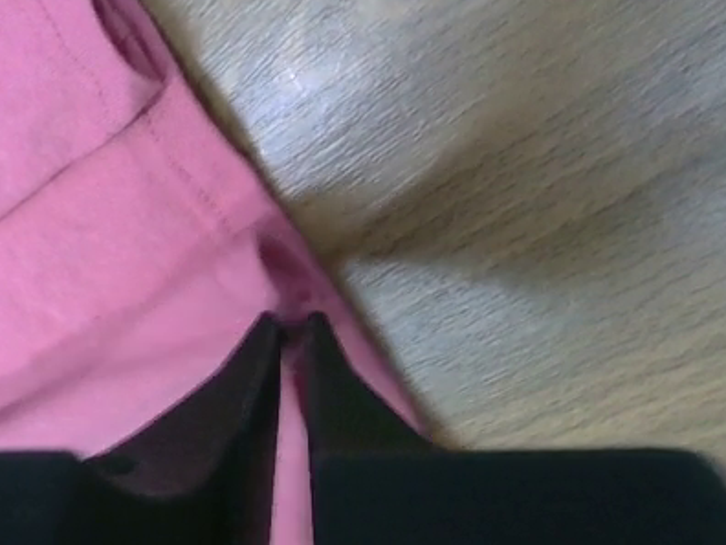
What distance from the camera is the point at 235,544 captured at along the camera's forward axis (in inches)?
2.79

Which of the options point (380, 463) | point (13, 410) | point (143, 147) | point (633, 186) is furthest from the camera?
point (13, 410)

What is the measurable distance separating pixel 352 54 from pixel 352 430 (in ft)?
0.272

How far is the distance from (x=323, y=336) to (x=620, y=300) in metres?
0.064

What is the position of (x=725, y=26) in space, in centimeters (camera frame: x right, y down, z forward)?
(6.1, -4.2, 12.3)

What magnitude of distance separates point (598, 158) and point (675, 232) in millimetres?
21

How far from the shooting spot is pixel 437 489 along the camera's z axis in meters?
0.034

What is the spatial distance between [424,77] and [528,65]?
0.065 ft

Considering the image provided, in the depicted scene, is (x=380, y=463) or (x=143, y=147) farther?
(x=143, y=147)

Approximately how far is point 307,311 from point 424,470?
0.433ft

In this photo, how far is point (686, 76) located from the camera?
12.8cm

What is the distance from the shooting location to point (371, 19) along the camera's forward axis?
13.7 cm

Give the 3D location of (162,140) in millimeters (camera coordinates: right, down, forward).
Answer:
(-45, -30, 159)

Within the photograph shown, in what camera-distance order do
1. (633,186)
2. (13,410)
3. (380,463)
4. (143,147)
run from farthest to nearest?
(13,410) → (143,147) → (633,186) → (380,463)

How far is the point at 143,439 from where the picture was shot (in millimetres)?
85

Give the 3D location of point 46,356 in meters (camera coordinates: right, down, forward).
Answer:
(-0.090, 0.024, 0.200)

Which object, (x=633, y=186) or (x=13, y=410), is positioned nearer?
(x=633, y=186)

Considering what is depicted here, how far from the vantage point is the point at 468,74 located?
0.138 meters

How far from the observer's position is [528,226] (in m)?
0.149

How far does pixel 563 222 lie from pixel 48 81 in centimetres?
11.6

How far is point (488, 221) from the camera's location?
0.494 ft

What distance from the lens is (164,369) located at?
0.189 meters

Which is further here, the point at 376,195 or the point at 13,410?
the point at 13,410
